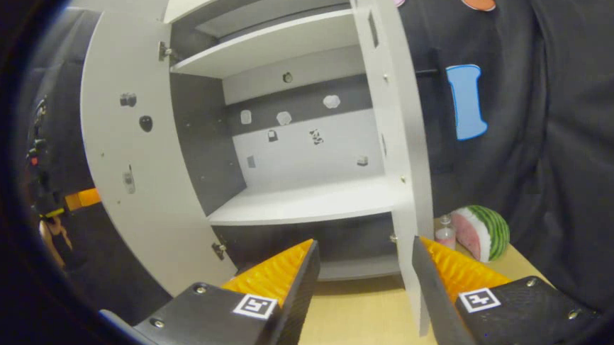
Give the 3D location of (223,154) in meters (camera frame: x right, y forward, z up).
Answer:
(-0.277, 0.712, 0.061)

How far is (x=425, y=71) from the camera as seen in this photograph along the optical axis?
611mm

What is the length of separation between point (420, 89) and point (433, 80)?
2.37 inches

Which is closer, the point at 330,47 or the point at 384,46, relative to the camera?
the point at 384,46

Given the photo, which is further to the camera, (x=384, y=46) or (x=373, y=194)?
(x=373, y=194)

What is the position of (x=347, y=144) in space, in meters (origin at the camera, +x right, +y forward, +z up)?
(0.124, 0.682, 0.096)

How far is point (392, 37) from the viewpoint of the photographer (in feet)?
0.413

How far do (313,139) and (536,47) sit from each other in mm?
946

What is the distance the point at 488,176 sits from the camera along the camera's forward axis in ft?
2.252

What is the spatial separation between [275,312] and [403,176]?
17.1 centimetres

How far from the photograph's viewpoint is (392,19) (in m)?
0.120

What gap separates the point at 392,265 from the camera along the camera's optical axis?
541 mm

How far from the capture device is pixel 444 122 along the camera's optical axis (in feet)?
2.159

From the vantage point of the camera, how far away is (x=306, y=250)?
0.460 feet

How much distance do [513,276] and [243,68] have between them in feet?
3.658

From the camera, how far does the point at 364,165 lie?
27.30 inches

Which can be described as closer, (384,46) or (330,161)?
(384,46)

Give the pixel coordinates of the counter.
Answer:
(360,334)
